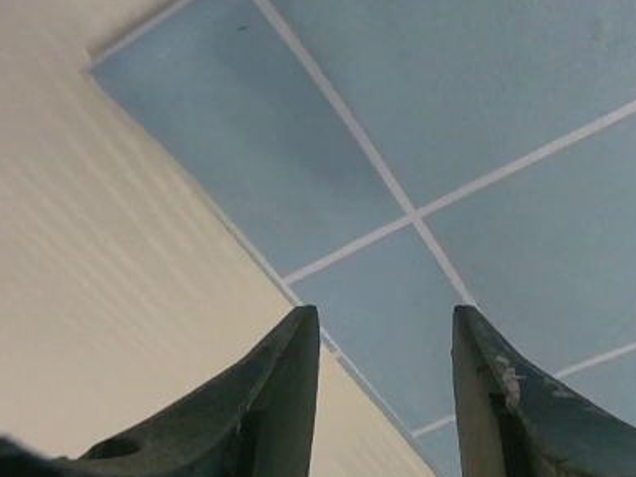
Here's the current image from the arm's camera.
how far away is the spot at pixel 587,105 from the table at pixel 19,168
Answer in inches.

It comes to 6.0 in.

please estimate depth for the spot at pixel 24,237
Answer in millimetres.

That's 196 mm.

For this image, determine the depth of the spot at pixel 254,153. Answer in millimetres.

That's 176 mm.

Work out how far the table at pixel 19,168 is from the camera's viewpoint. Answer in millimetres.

About 183 mm from the camera.

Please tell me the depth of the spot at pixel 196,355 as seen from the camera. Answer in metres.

The spot at pixel 196,355 sits about 0.220 m away.

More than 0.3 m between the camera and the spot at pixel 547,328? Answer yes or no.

no

